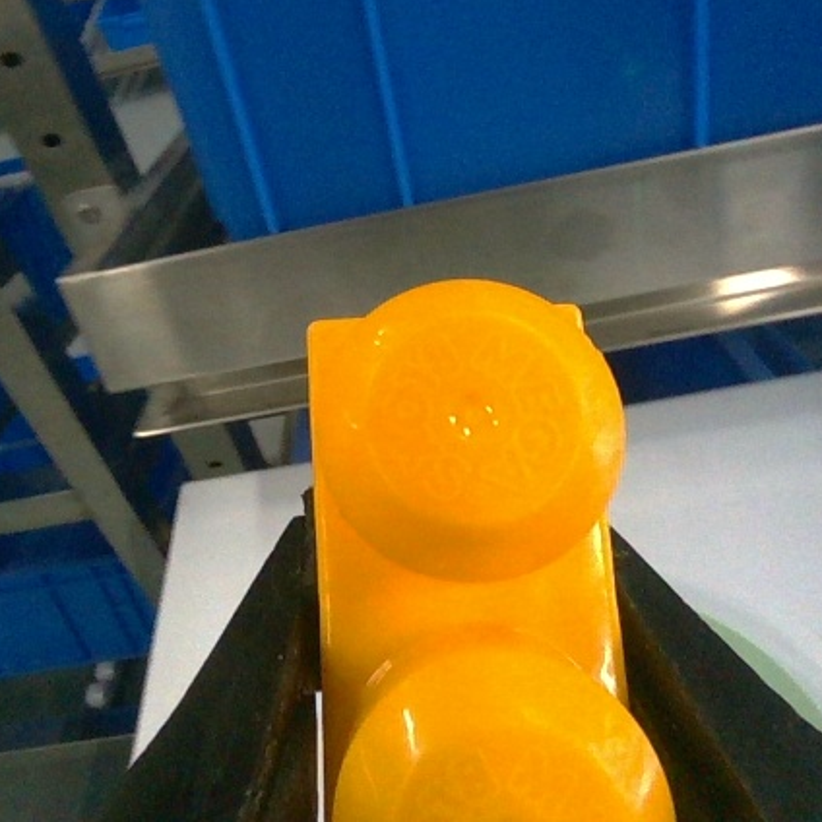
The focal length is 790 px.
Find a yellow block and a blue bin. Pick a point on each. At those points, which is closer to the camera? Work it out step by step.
Yellow block: pixel (468, 553), depth ≈ 7.1 cm
Blue bin: pixel (512, 26), depth ≈ 33.1 cm
Comparison: 7.1 < 33.1
Closer to the camera: yellow block
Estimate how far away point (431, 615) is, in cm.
7.5
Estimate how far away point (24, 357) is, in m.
0.551
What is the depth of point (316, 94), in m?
0.346
